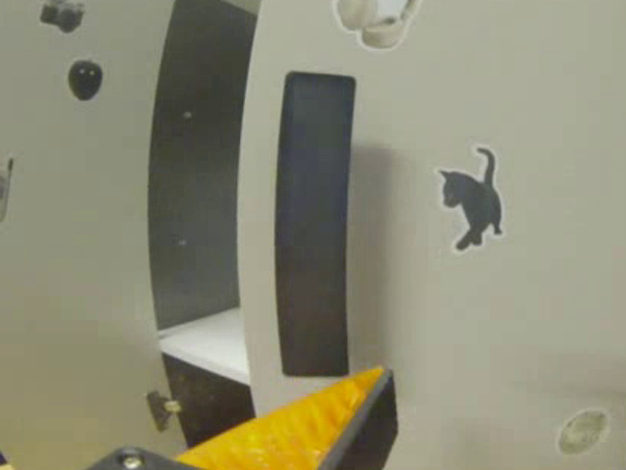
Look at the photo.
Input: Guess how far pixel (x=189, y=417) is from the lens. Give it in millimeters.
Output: 599 mm from the camera.
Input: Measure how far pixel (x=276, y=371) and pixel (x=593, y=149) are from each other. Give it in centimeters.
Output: About 23.8 cm, straight-line.
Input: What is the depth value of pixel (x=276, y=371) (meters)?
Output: The depth is 0.264 m.
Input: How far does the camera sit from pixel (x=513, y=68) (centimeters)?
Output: Somewhere near 24.5 cm.
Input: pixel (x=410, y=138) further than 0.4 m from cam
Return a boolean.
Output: false
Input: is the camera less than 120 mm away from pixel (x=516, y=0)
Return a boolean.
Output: false
